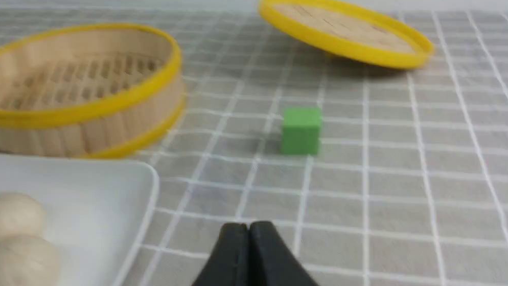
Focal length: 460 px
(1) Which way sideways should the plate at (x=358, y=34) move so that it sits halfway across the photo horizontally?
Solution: Left.
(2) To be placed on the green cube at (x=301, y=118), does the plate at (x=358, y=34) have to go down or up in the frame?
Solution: Down.
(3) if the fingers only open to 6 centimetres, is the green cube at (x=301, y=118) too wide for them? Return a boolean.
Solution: False
